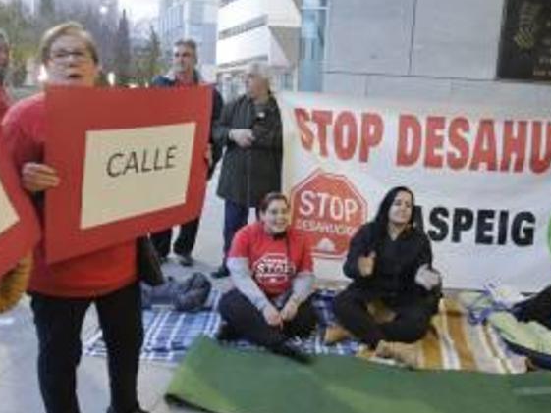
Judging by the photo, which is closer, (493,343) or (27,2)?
(493,343)

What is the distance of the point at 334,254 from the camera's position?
18.9 feet

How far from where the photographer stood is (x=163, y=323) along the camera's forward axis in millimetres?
4717

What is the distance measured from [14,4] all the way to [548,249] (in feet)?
59.9

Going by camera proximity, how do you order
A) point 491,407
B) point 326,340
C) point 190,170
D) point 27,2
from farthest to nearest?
point 27,2, point 326,340, point 491,407, point 190,170

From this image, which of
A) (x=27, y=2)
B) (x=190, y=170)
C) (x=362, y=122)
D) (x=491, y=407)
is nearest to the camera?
(x=190, y=170)

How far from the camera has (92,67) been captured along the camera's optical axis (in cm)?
255

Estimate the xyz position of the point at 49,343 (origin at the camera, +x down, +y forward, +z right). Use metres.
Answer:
(0.51, 2.63, -0.84)

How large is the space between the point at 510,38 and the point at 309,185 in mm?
2148

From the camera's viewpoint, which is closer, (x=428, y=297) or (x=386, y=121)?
(x=428, y=297)

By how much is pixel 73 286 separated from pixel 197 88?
972 mm

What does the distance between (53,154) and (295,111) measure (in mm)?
3621

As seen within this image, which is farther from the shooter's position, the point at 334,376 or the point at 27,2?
the point at 27,2

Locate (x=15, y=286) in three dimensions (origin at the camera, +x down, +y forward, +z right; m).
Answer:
(0.24, 2.07, -0.77)

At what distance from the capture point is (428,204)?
583 centimetres

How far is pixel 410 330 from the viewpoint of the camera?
457 centimetres

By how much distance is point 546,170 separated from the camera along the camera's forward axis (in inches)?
226

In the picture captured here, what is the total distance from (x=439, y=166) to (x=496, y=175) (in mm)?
438

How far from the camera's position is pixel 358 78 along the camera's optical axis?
6.52 metres

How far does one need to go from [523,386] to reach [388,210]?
4.47 ft

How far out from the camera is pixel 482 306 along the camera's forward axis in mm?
5350

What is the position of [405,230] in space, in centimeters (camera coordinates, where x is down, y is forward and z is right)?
(16, 481, 85)

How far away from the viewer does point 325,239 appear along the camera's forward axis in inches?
227
